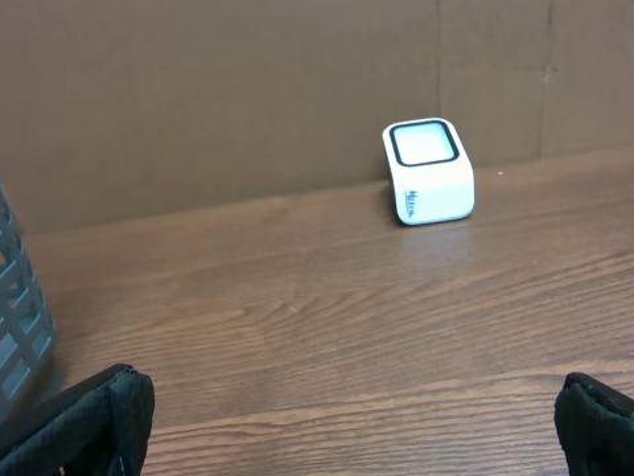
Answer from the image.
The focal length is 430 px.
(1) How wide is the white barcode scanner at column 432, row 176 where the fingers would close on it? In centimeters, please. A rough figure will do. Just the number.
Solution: 9
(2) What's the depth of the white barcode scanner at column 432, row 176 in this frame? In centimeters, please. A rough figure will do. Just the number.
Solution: 47
